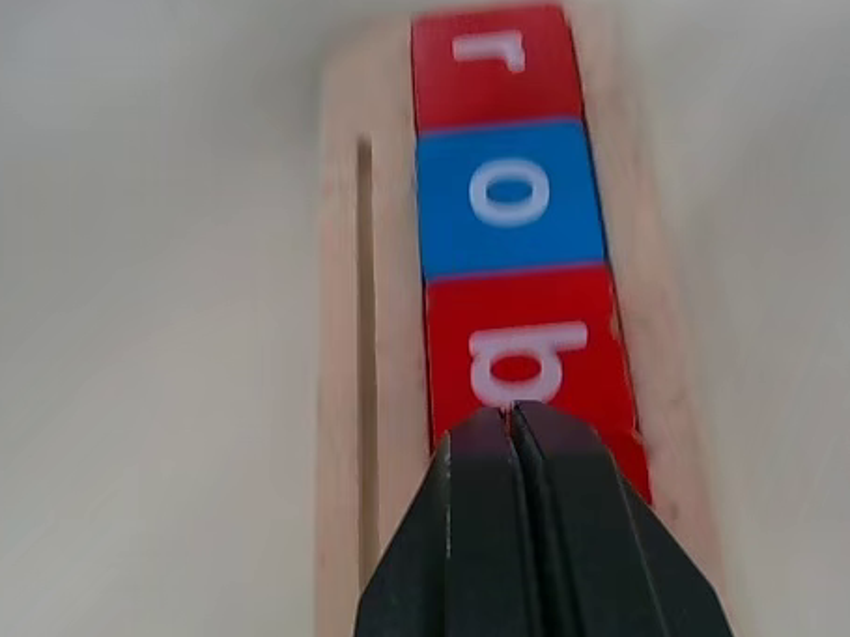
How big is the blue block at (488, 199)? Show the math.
Physical span ≈ 3.1 cm
Opposite edges: (419, 207), (594, 189)
Apparent span = sqrt((594 - 419)^2 + (207 - 189)^2) = 176 px
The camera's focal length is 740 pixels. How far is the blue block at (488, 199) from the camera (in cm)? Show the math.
Depth = focal length * physical span / apparent span = 740 * 3.1 / 176 = 13.0 cm
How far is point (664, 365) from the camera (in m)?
0.120
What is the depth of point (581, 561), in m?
0.063
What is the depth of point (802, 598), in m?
0.108
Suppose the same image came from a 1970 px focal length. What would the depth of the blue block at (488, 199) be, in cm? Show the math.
Depth = focal length * physical span / apparent span = 1970 * 3.1 / 176 = 34.7 cm
